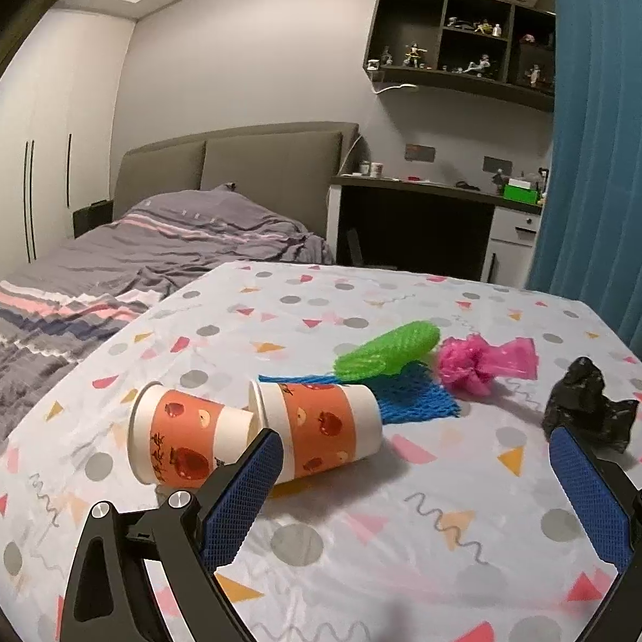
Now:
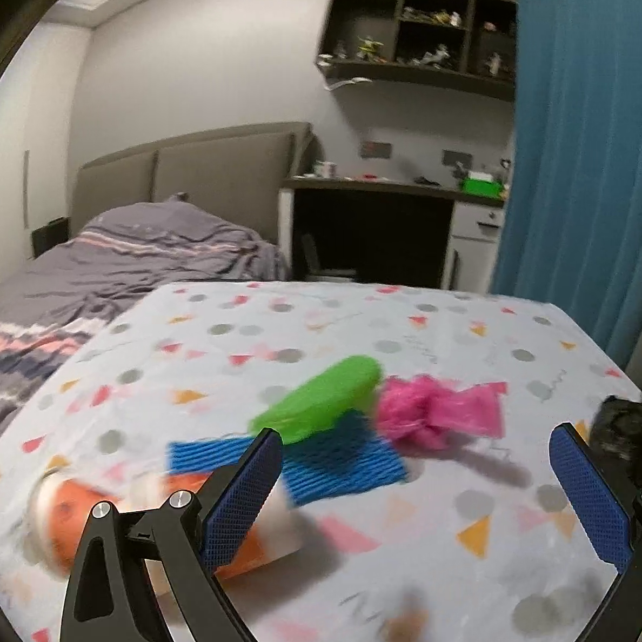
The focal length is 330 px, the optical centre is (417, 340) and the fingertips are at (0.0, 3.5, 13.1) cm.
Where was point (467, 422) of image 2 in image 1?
[510, 367]
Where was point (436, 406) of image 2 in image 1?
[484, 358]
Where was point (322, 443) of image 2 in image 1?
[390, 382]
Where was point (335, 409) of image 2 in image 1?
[404, 356]
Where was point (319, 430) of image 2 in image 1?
[387, 374]
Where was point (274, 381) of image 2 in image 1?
[344, 340]
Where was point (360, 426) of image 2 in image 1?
[422, 373]
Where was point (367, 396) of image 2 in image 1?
[427, 351]
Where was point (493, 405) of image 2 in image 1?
[532, 355]
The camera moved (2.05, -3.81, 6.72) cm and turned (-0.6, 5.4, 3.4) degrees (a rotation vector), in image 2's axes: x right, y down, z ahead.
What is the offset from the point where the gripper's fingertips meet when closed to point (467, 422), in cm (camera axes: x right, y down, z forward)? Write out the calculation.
Same point in image 1: (510, 367)
Lens distortion: small
Without the rotation = (510, 367) rotated by (0.6, -5.4, -3.4) degrees = (478, 358)
Parallax in y = 358 - 422 = -64 px
Pixels from centre = 358 - 340 = 18 px
Depth = (focal length · move down - pixels from centre · move ahead) / parallax = (330 · (-3.81) - 18 · 6.72) / (-64) = (-1257.3 - 120.96) / (-64) = -1378.26 / (-64) = 21.5 cm
Right of the camera ≈ 3.4 cm
Down from the camera ≈ 5.5 cm
Offset = (right, down, depth) - fingertips = (3.4, 5.5, 21.5) - (0.0, 3.5, 13.1) = (3.4, 2.0, 8.4) cm
Between the fingers? no
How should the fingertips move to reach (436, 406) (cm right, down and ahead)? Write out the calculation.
Same point in image 1: (484, 358)
Lens distortion: small
Without the rotation = (484, 358) rotated by (0.6, -5.4, -3.4) degrees = (453, 351)
Parallax in y = 351 - 406 = -55 px
Pixels from centre = 351 - 340 = 11 px
Depth = (focal length · move down - pixels from centre · move ahead) / parallax = (330 · (-3.81) - 11 · 6.72) / (-55) = (-1257.3 - 73.92) / (-55) = -1331.22 / (-55) = 24.2 cm
Right of the camera = (x - centre x) · depth / focal length = (436 - 417) · 24.2 / 330 = 1.4 cm
Down from the camera = (y - centre y) · depth / focal length = (406 - 340) · 24.2 / 330 = 4.8 cm
Offset = (right, down, depth) - fingertips = (1.4, 4.8, 24.2) - (0.0, 3.5, 13.1) = (1.4, 1.3, 11.1) cm
Between the fingers? no
